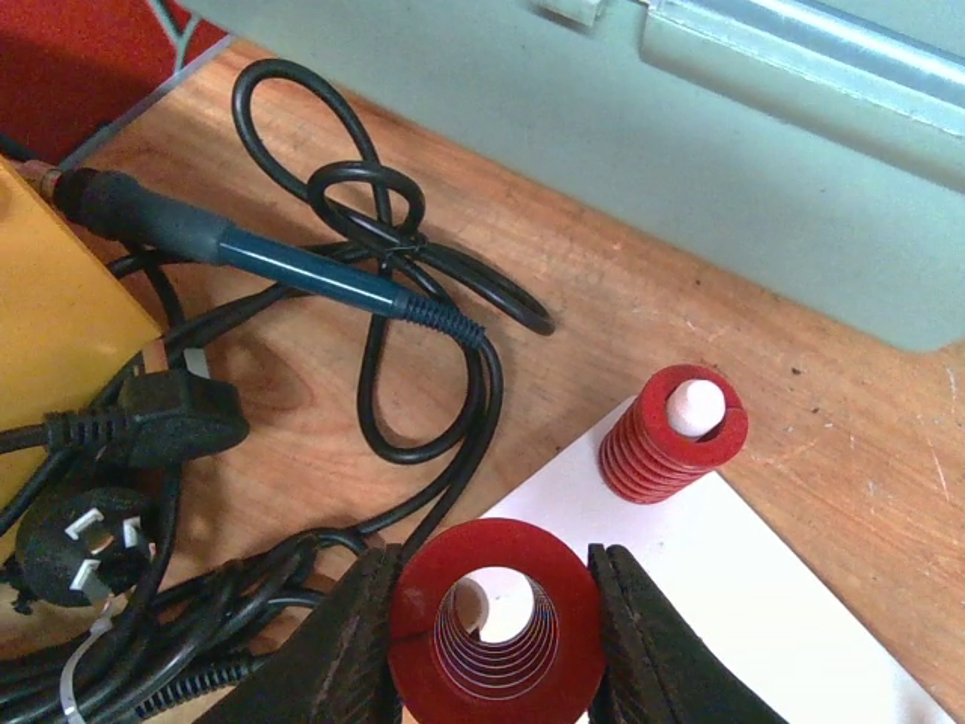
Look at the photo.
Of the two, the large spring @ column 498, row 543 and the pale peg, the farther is the pale peg.
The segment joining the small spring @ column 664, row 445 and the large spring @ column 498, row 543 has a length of 7.9 cm.
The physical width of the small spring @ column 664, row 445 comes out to 2.9 cm.
